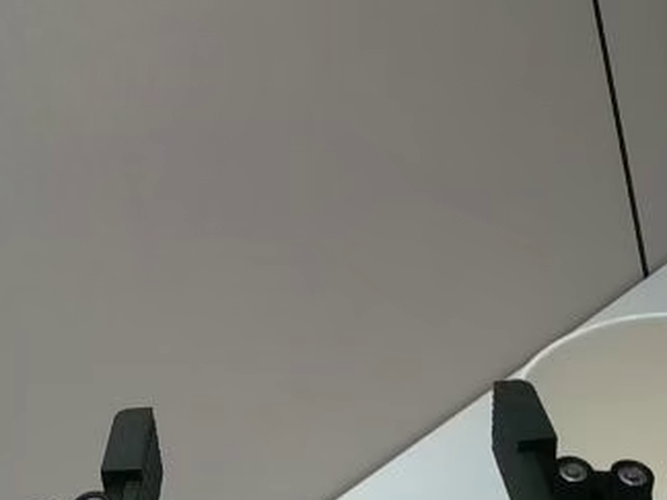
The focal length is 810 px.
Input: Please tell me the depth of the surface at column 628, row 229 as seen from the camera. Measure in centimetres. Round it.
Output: I'd estimate 51 centimetres.
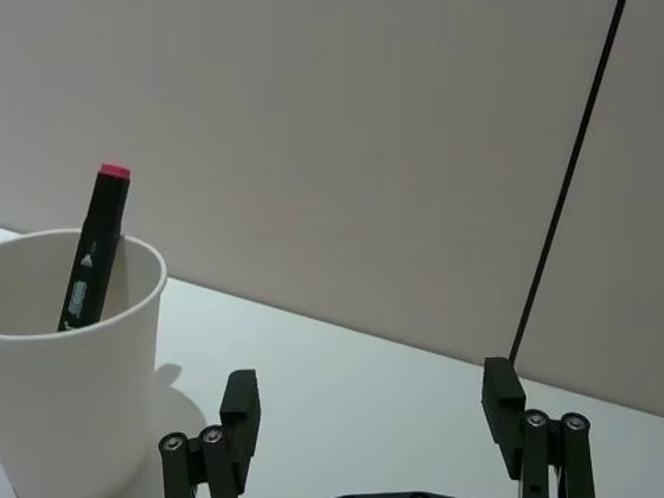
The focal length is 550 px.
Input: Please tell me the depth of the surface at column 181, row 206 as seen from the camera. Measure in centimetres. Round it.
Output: I'd estimate 44 centimetres.
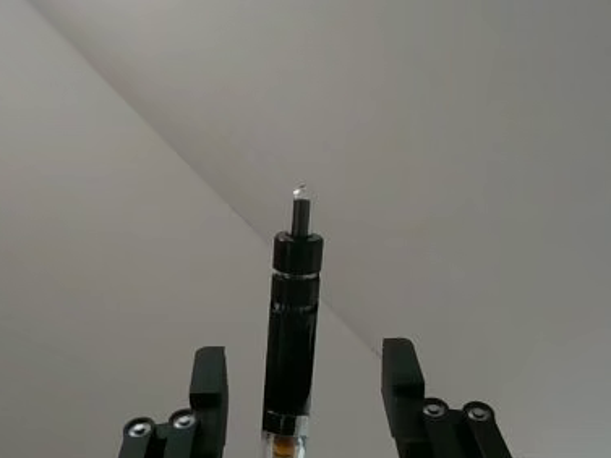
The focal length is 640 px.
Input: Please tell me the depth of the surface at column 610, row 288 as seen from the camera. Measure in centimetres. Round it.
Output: I'd estimate 40 centimetres.
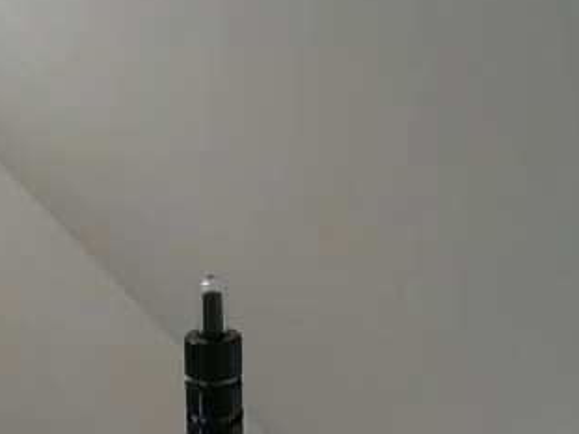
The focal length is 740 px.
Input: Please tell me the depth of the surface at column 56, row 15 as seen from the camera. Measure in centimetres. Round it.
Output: I'd estimate 51 centimetres.
